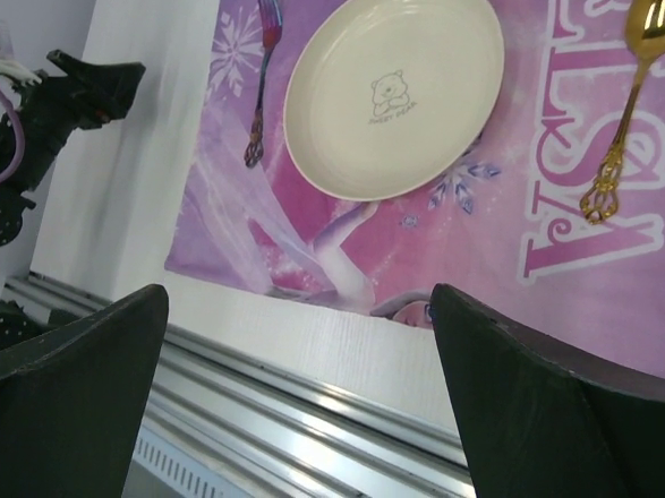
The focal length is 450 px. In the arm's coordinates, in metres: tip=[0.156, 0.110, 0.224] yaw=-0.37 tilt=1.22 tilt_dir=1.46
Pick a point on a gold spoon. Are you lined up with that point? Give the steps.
Gold spoon: at (647, 33)
Where the gripper would land, going straight down: (470, 322)
Gap right in the picture ≈ 0.129 m
Gap up in the picture ≈ 0.172 m
Picture right, in the arm's axes = (cos(yaw), sin(yaw)) = (cos(-0.37), sin(-0.37)) = (0.932, -0.362)
Picture up, in the arm's axes = (-sin(yaw), cos(yaw)) = (0.362, 0.932)
Move = gap right × picture right + gap up × picture up = 0.129 × (0.932, -0.362) + 0.172 × (0.362, 0.932) = (0.182, 0.114) m
Target = tip + move = (0.156, 0.110) + (0.182, 0.114) = (0.338, 0.224) m
Length of the move = √(0.182² + 0.114²) = 0.215 m
Lined up (within 0.02 m)? 0.215 ≥ 0.02, so no
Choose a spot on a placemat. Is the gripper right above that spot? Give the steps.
Placemat: at (496, 229)
Where the gripper would land, going straight down: (470, 322)
Gap right in the picture ≈ 0.024 m
Gap up in the picture ≈ 0.064 m
Picture right, in the arm's axes = (cos(yaw), sin(yaw)) = (cos(-0.37), sin(-0.37)) = (0.932, -0.362)
Picture up, in the arm's axes = (-sin(yaw), cos(yaw)) = (0.362, 0.932)
Move = gap right × picture right + gap up × picture up = 0.024 × (0.932, -0.362) + 0.064 × (0.362, 0.932) = (0.046, 0.051) m
Target = tip + move = (0.156, 0.110) + (0.046, 0.051) = (0.202, 0.161) m
Length of the move = √(0.046² + 0.051²) = 0.069 m
Lined up (within 0.02 m)? 0.069 ≥ 0.02, so no
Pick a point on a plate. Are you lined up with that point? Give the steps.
Plate: at (393, 89)
Where the gripper would land, going straight down: (470, 322)
Gap right in the picture ≈ -0.045 m
Gap up in the picture ≈ 0.199 m
Picture right, in the arm's axes = (cos(yaw), sin(yaw)) = (cos(-0.37), sin(-0.37)) = (0.932, -0.362)
Picture up, in the arm's axes = (-sin(yaw), cos(yaw)) = (0.362, 0.932)
Move = gap right × picture right + gap up × picture up = -0.045 × (0.932, -0.362) + 0.199 × (0.362, 0.932) = (0.030, 0.202) m
Target = tip + move = (0.156, 0.110) + (0.030, 0.202) = (0.186, 0.312) m
Length of the move = √(0.030² + 0.202²) = 0.204 m
Lined up (within 0.02 m)? 0.204 ≥ 0.02, so no
